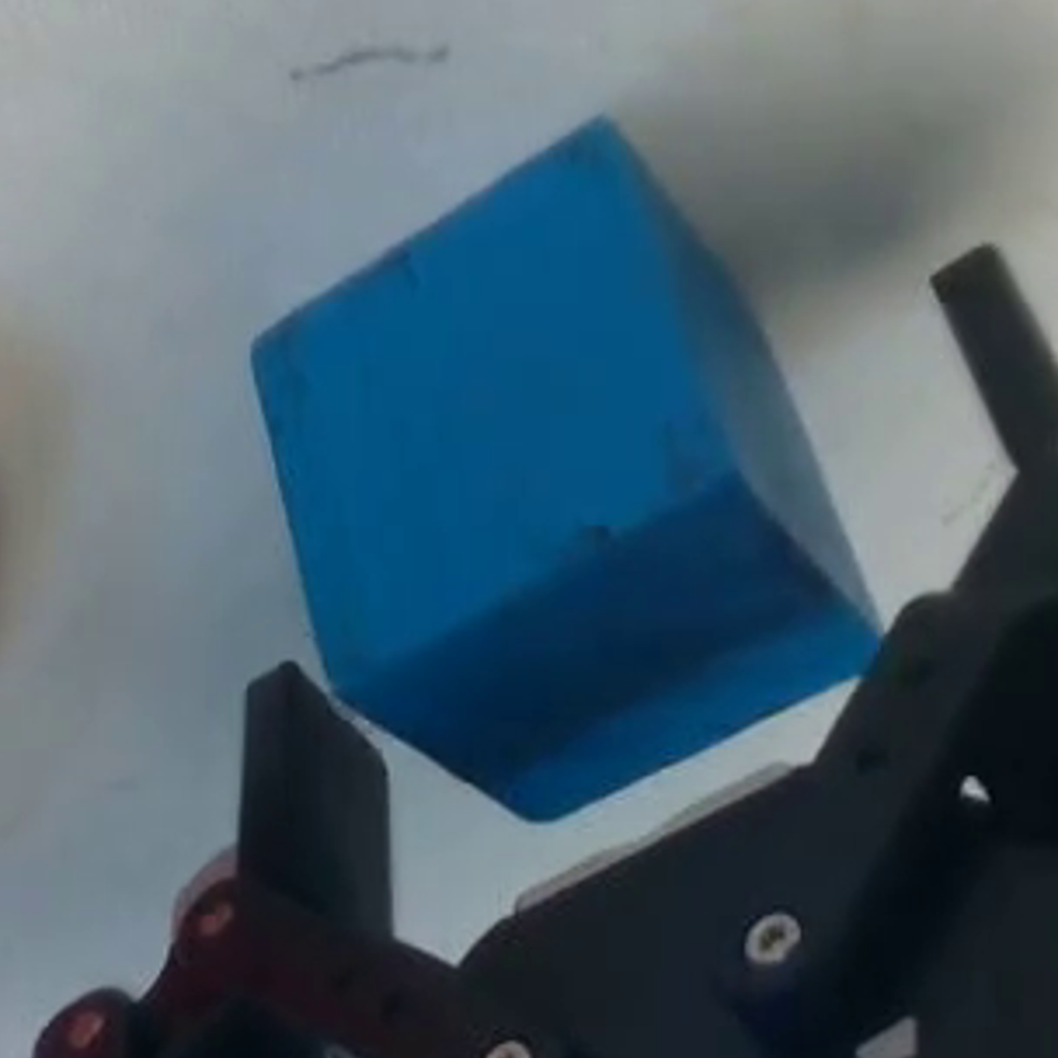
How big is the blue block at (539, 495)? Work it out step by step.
Physical size ≈ 6.6 cm
Opposite edges: (412, 241), (672, 760)
Size in the image = √((672 - 412)² + (760 - 241)²) = 580 px
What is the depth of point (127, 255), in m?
0.230
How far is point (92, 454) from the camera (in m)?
0.257
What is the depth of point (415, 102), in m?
0.220
